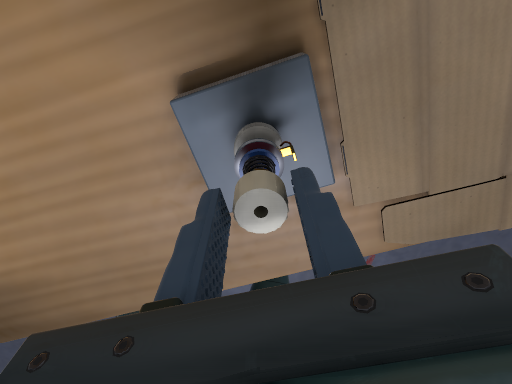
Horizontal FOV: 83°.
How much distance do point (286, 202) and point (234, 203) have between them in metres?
0.024

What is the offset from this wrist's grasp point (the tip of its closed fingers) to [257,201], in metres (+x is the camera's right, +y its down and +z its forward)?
(-0.001, 0.003, -0.018)

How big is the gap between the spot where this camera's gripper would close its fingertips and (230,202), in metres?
0.092

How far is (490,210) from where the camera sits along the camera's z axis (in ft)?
0.899

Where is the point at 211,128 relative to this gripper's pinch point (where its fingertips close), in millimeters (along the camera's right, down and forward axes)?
(-34, -48, 59)

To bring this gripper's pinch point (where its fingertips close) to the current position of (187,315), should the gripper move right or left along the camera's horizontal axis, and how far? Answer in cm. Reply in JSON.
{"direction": "left", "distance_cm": 1.7}

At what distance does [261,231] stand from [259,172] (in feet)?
0.096

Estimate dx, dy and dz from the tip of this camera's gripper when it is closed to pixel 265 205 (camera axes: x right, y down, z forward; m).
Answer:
(0.003, 0.005, -0.017)

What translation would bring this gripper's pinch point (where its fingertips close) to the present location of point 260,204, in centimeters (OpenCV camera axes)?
(0.0, 0.4, -1.7)

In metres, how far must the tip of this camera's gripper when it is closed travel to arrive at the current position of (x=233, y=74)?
0.113

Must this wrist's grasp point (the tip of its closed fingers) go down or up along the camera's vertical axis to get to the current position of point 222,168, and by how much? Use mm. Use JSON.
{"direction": "up", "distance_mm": 20}

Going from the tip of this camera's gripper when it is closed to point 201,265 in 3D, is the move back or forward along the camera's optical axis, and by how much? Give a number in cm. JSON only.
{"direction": "back", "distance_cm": 5.3}

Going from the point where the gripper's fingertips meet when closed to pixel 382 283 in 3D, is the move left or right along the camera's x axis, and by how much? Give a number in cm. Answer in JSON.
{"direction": "right", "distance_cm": 2.4}

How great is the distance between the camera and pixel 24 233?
0.940ft

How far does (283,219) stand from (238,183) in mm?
30

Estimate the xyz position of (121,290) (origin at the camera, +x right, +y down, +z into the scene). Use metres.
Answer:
(-0.150, 0.110, 0.325)

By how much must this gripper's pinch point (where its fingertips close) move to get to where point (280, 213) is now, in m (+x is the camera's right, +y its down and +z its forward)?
(0.010, 0.009, -0.015)

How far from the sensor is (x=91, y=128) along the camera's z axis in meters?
0.237

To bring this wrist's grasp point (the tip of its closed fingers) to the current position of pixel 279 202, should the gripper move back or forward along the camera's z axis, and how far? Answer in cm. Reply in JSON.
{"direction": "back", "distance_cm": 1.8}

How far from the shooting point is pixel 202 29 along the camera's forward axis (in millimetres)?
204
